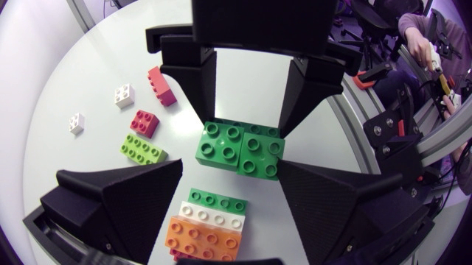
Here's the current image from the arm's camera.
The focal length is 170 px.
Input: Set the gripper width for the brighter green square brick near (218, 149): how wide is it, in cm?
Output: 3.0 cm, roughly.
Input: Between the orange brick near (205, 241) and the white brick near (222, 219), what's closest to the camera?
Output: I'd say the orange brick.
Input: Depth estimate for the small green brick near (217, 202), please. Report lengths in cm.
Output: Around 16.1 cm.
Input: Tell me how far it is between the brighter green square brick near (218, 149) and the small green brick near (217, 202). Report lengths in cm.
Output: Roughly 7.6 cm in a straight line.
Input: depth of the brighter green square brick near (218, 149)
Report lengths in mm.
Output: The camera is 120 mm from the brighter green square brick near (218, 149).
